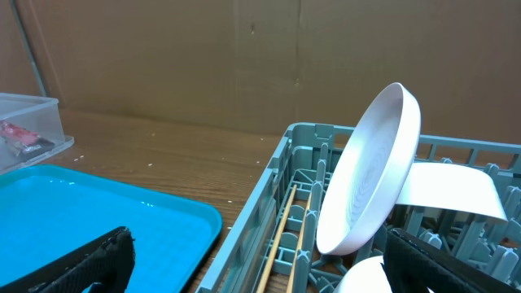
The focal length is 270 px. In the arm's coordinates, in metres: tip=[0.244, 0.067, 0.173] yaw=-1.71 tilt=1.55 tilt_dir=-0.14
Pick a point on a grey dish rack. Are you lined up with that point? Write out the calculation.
Grey dish rack: at (303, 163)
Where the gripper would land, going straight down: below the image
Offset right in the image ≈ 0.077 m
Offset up in the image ≈ 0.328 m
Image right, in the arm's axes = (cos(yaw), sin(yaw)) = (cos(-1.71), sin(-1.71)) = (-0.139, -0.990)
Image up, in the arm's axes = (-sin(yaw), cos(yaw)) = (0.990, -0.139)
Move = offset right * image right + offset up * image up = 0.077 * (-0.139, -0.990) + 0.328 * (0.990, -0.139) = (0.314, -0.122) m
Goal = tip + move = (0.244, 0.067) + (0.314, -0.122) = (0.558, -0.055) m
Distance to move = sqrt(0.314^2 + (-0.122)^2) = 0.337 m
Lined up (within 0.02 m)? 0.337 >= 0.02, so no
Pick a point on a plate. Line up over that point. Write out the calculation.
Plate: at (377, 158)
Where the gripper would land, going straight down: below the image
Offset right in the image ≈ 0.132 m
Offset up in the image ≈ 0.185 m
Image right, in the arm's axes = (cos(yaw), sin(yaw)) = (cos(-1.71), sin(-1.71)) = (-0.139, -0.990)
Image up, in the arm's axes = (-sin(yaw), cos(yaw)) = (0.990, -0.139)
Move = offset right * image right + offset up * image up = 0.132 * (-0.139, -0.990) + 0.185 * (0.990, -0.139) = (0.165, -0.156) m
Goal = tip + move = (0.244, 0.067) + (0.165, -0.156) = (0.409, -0.089) m
Distance to move = sqrt(0.165^2 + (-0.156)^2) = 0.227 m
Already lined up (within 0.02 m)? 0.227 >= 0.02, so no
